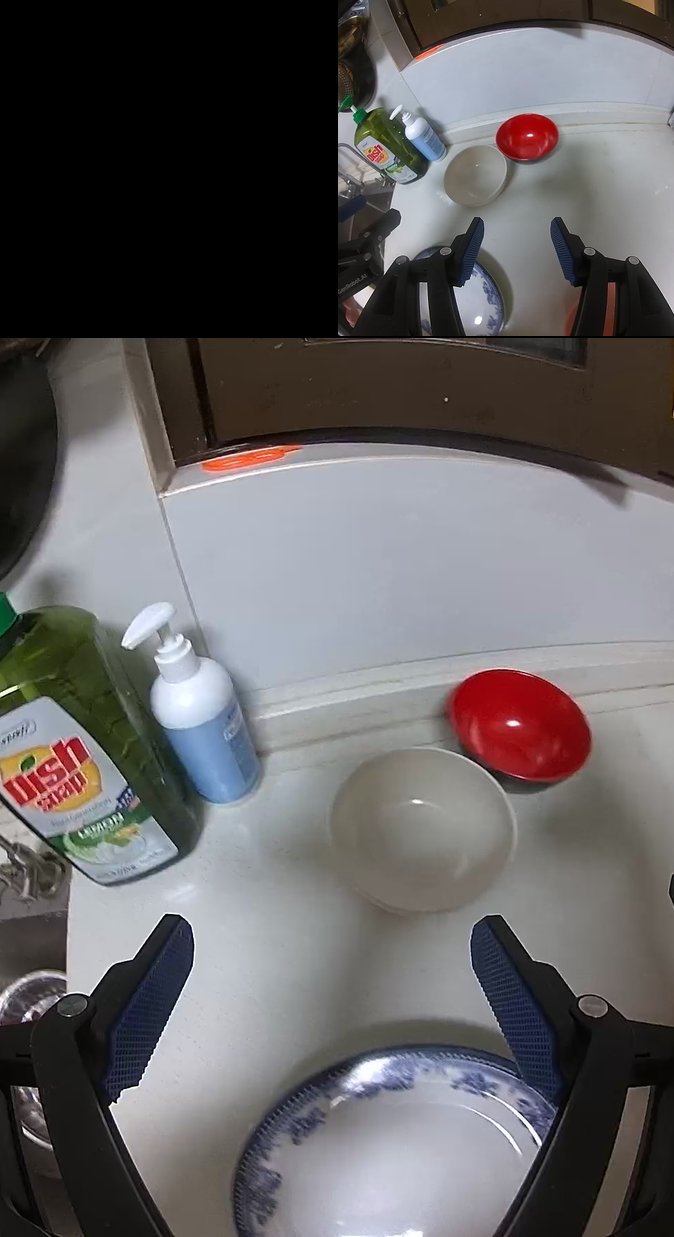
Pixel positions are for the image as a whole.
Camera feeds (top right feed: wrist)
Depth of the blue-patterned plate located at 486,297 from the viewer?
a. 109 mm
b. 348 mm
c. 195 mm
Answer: c
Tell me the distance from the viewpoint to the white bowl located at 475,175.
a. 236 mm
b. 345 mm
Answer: b
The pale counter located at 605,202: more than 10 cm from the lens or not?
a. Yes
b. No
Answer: a
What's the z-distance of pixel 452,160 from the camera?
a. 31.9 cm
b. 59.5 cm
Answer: a
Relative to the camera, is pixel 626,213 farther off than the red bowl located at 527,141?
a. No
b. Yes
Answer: a
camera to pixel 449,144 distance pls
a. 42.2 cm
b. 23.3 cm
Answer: a
